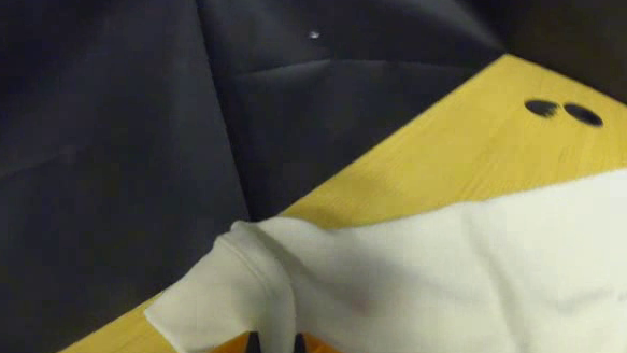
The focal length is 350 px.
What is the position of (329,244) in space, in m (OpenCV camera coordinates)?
(0.010, 0.047, 0.207)

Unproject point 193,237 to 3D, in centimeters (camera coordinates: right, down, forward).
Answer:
(-21.3, 12.2, 57.4)

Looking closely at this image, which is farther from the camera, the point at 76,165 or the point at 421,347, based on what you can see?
the point at 76,165

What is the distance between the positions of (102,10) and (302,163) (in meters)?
0.424

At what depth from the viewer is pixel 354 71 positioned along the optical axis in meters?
0.526

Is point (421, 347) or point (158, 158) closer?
point (421, 347)

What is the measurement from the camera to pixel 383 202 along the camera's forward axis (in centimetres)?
24.6

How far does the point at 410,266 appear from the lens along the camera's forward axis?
0.638 feet

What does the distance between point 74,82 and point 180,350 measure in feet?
1.383

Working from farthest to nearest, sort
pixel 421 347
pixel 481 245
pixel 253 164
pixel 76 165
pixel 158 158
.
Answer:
pixel 253 164 > pixel 158 158 > pixel 76 165 > pixel 481 245 > pixel 421 347

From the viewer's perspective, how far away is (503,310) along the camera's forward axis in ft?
0.537

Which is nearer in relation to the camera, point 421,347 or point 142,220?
point 421,347

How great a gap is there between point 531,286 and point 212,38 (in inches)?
19.94

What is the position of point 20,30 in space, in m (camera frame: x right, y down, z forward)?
(-0.366, -0.226, 0.283)

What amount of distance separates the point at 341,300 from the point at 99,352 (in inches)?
6.02

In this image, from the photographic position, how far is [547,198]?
0.222 meters

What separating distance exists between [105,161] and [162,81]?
160 mm

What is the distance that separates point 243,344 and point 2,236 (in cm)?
52.2

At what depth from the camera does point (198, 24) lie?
44.2 cm

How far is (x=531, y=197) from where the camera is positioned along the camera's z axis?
225mm

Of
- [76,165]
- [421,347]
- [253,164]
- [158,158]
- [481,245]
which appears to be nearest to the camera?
[421,347]

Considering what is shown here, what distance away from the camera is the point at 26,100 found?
336mm

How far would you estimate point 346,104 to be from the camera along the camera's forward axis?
551 mm
